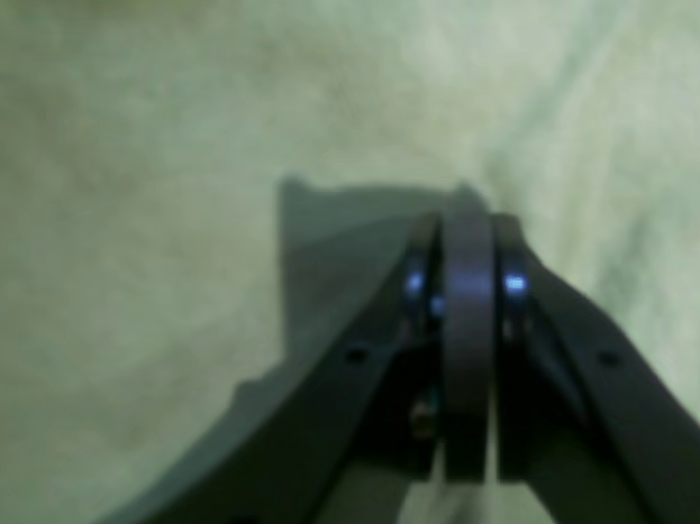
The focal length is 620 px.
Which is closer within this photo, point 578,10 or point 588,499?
point 588,499

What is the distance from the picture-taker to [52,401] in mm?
125

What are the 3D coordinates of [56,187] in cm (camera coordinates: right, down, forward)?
(-4.9, -1.2, 12.0)

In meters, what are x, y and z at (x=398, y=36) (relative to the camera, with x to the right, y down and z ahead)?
(0.010, -0.041, 0.117)

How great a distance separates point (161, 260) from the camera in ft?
0.40

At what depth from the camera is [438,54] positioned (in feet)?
0.38

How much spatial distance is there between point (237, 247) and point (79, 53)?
0.04m

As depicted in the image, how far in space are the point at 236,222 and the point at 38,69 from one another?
0.127ft

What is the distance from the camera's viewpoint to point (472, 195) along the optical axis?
12.1 cm

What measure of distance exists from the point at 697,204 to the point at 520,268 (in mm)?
56

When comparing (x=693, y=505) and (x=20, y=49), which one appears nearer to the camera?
(x=693, y=505)

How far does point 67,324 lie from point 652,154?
0.12 m

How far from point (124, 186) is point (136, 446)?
0.05 meters

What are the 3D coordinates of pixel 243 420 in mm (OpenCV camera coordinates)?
(-20, 30, 122)

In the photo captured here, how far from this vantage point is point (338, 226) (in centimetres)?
12.0

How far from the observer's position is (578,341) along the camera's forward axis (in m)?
0.08

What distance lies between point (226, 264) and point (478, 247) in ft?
0.17

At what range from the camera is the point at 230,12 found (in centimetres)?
11.5

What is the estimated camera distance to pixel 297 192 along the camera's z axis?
4.82 inches

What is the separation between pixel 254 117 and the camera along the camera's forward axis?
0.391 ft

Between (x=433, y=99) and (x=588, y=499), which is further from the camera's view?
(x=433, y=99)
